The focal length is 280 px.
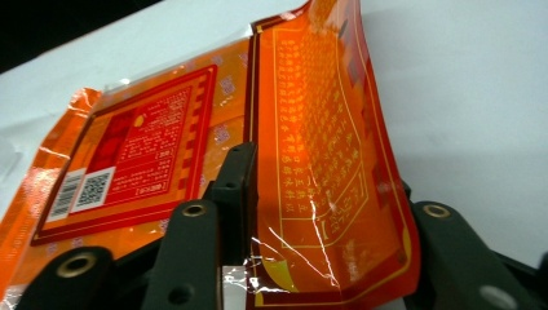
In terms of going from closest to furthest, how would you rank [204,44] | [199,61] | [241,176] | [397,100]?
[241,176]
[397,100]
[199,61]
[204,44]

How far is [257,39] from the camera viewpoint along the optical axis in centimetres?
18.2

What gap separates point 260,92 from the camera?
0.499ft

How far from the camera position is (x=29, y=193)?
18.5cm

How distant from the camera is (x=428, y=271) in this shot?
6.1 cm

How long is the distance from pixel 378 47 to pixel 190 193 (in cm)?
13.5

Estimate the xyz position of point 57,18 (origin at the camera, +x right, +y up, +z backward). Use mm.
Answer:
(-925, 590, -1196)

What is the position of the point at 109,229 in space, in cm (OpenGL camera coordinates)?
(-8.1, -3.6, -13.8)

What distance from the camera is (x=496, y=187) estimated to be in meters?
0.101

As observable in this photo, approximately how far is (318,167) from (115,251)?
0.091 meters

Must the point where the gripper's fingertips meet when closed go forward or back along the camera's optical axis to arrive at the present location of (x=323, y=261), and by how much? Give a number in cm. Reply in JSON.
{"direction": "back", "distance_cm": 2.9}

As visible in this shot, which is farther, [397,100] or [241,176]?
[397,100]

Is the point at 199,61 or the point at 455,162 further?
the point at 199,61

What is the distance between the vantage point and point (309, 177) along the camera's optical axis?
0.326 ft

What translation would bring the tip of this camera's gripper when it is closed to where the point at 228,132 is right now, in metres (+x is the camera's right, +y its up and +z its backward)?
(-0.032, 0.020, -0.031)

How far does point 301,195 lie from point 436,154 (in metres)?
0.063

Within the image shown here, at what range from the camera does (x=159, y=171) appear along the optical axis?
0.146 m

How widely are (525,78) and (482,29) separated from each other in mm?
39

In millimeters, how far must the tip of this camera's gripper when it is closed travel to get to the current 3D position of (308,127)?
21

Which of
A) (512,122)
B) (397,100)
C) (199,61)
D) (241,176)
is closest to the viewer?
(241,176)

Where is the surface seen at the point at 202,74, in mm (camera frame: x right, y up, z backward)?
(-45, 53, -180)

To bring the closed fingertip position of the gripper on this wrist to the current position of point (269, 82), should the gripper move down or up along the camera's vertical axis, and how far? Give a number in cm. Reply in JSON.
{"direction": "up", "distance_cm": 4.9}

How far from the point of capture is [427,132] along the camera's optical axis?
124 millimetres

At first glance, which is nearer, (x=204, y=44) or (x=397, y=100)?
(x=397, y=100)

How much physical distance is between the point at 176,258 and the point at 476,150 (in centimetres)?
11.7

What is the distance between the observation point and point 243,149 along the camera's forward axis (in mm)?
100

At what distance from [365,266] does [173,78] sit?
0.172 m
